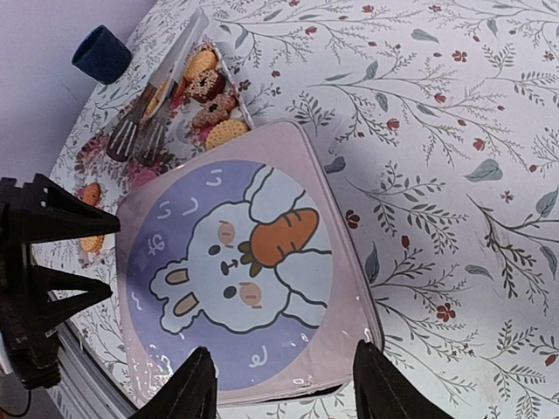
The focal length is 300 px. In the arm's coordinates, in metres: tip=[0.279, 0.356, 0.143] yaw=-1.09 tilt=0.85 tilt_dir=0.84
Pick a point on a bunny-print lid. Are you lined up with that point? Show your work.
Bunny-print lid: pixel (238, 265)
Where the gripper would land if lowered straight down: (329, 339)
Error right in the image: about -0.057 m
Error up in the image: about 0.047 m
Image right, in the arm's axes = (cos(yaw), sin(yaw)) = (cos(-1.09), sin(-1.09)) = (0.462, -0.887)
Image up, in the arm's axes = (-sin(yaw), cos(yaw)) = (0.887, 0.462)
Move = error right * image right + error up * image up = -0.057 * (0.462, -0.887) + 0.047 * (0.887, 0.462) = (0.015, 0.072) m
New position = tip + move = (0.279, 0.356) + (0.015, 0.072) = (0.294, 0.428) m
Distance to move = sqrt(0.015^2 + 0.072^2) = 0.074 m
Lined up (within 0.02 m)? 0.074 >= 0.02, so no
